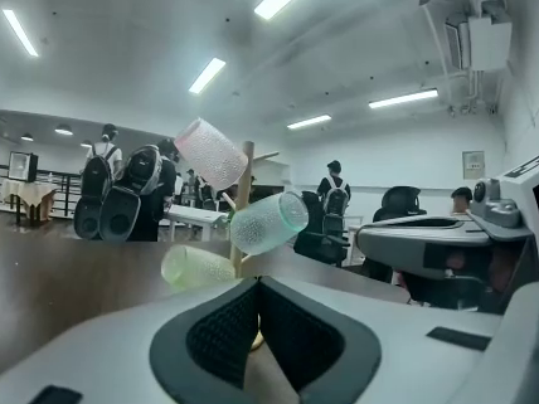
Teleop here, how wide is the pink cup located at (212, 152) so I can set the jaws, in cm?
6.6 centimeters
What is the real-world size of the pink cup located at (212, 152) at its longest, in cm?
10.5 centimeters
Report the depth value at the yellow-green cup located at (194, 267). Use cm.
24.3 centimeters
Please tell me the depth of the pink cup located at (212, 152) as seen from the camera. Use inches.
10.3 inches
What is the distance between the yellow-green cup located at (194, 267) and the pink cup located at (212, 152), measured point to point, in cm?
16.1 centimeters
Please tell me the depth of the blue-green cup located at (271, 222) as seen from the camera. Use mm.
249 millimeters
